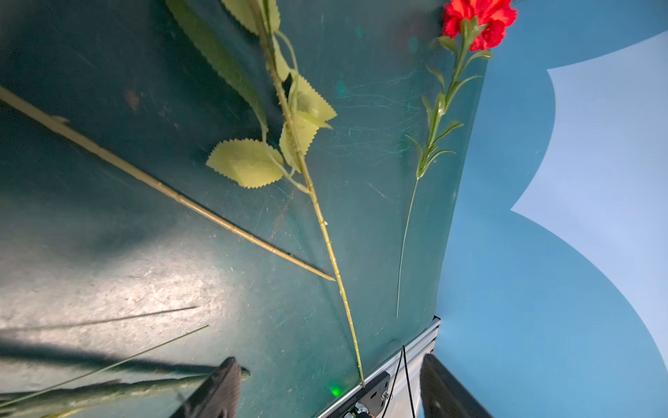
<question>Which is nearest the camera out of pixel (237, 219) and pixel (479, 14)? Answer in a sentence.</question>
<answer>Pixel (237, 219) is nearer.</answer>
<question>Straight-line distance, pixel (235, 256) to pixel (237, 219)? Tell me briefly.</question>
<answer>About 1.0 inches, straight-line.</answer>
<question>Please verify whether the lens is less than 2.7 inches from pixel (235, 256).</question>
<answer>no</answer>
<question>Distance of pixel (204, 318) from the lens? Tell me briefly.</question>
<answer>Close to 6.2 inches.</answer>
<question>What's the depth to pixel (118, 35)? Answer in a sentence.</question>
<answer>I'd estimate 4.0 inches.</answer>
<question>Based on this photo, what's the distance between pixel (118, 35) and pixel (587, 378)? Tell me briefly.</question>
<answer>Around 23.6 inches, point to point.</answer>
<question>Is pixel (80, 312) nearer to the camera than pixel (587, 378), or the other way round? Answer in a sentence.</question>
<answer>It looks like pixel (80, 312) is nearer.</answer>
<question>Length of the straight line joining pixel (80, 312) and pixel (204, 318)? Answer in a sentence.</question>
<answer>I get 2.4 inches.</answer>
